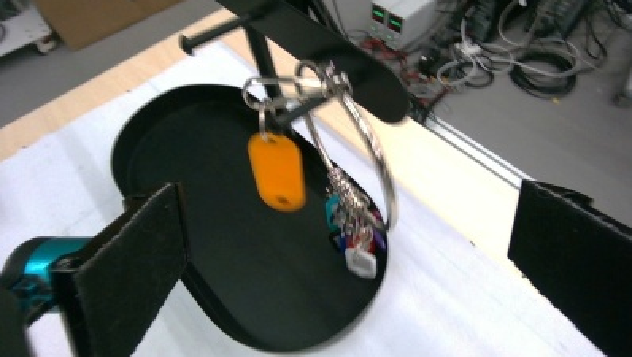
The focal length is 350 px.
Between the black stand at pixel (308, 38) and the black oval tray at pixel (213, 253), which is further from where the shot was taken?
The black oval tray
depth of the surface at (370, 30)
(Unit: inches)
56.2 in
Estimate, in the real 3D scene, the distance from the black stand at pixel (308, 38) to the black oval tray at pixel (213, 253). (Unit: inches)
8.2 in
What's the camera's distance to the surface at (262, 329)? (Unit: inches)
10.0 in
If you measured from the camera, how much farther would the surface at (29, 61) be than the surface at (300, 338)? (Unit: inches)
51.3 in
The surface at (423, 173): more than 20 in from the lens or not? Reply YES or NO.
NO
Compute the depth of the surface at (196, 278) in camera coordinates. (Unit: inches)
10.9 in
